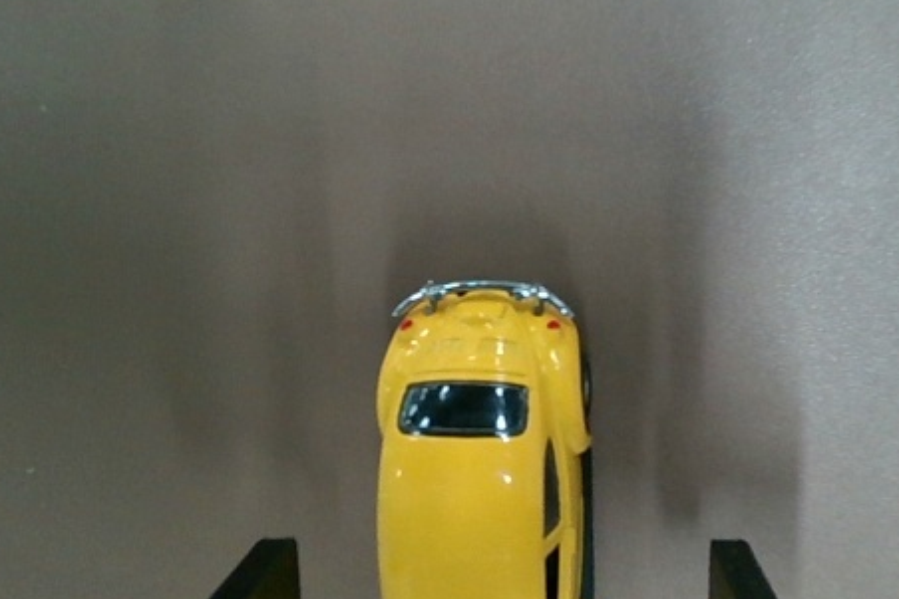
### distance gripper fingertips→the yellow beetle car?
1.6cm

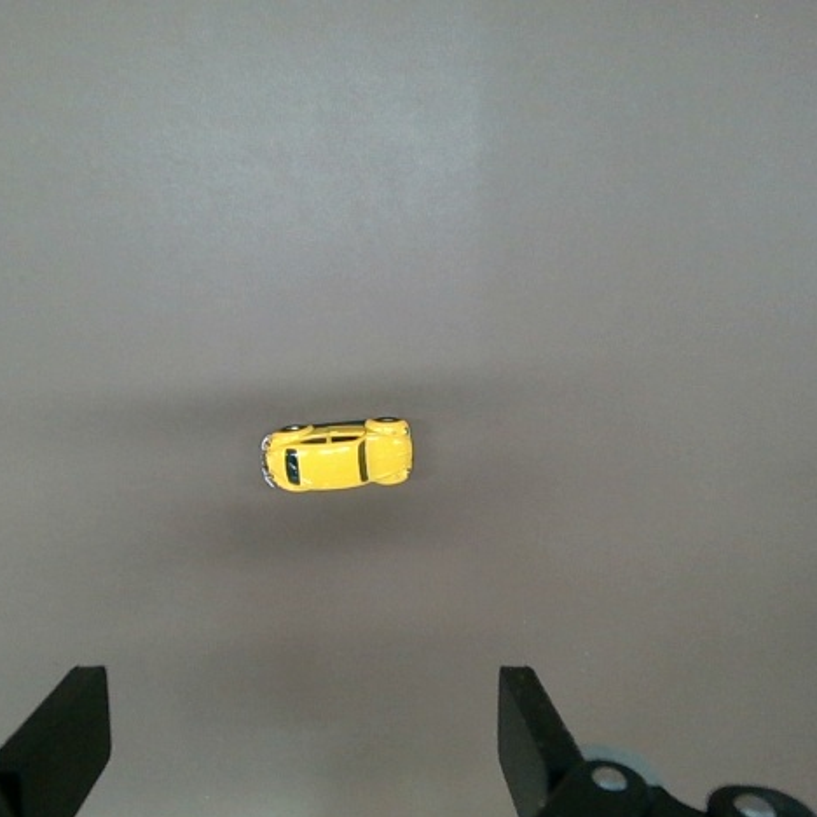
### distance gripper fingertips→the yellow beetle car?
30.7cm

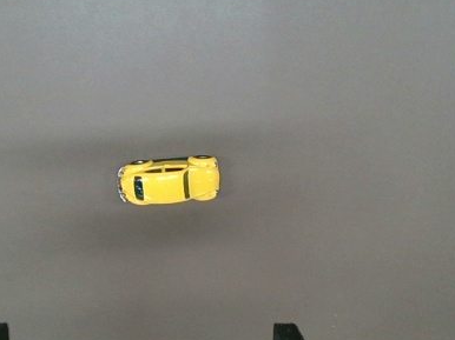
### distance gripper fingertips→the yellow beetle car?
30.7cm

